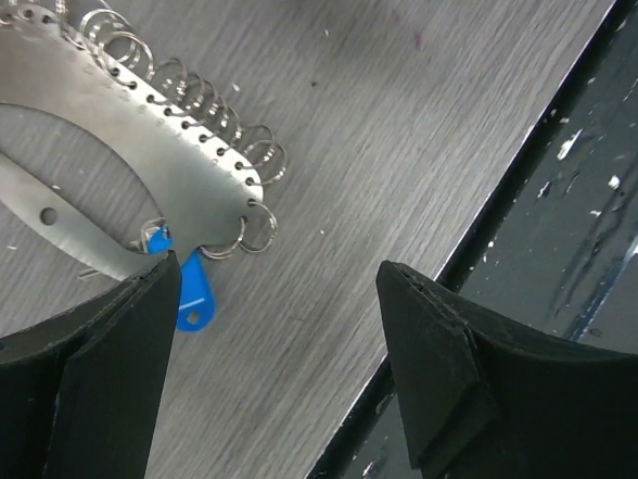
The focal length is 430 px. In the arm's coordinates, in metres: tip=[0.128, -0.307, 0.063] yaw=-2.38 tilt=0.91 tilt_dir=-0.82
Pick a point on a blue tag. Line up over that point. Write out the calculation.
Blue tag: pixel (198, 305)
Going straight down, the gripper lands at: (281, 264)
Gap right in the picture ≈ -0.036 m
Gap up in the picture ≈ -0.018 m
Picture right, in the arm's axes = (cos(yaw), sin(yaw)) = (cos(-2.38), sin(-2.38)) = (-0.724, -0.690)
Picture up, in the arm's axes = (-sin(yaw), cos(yaw)) = (0.690, -0.724)
Move = gap right * picture right + gap up * picture up = -0.036 * (-0.724, -0.690) + (-0.018) * (0.690, -0.724) = (0.014, 0.038) m
New position = tip + move = (0.128, -0.307) + (0.014, 0.038) = (0.142, -0.269) m
Length of the move = sqrt(0.014^2 + 0.038^2) = 0.040 m
Already lined up (within 0.02 m)? 0.040 >= 0.02, so no
